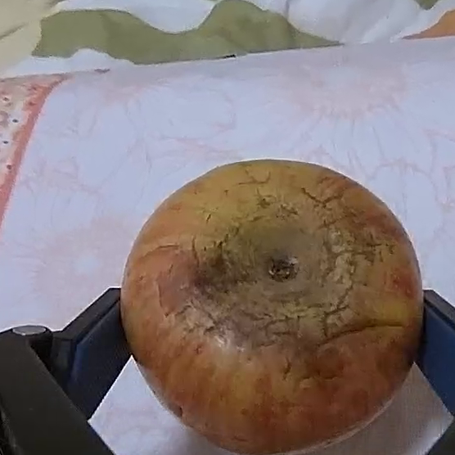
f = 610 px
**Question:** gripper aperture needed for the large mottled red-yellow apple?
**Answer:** 5.9 cm.

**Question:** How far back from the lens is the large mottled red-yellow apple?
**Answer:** 10.9 cm.

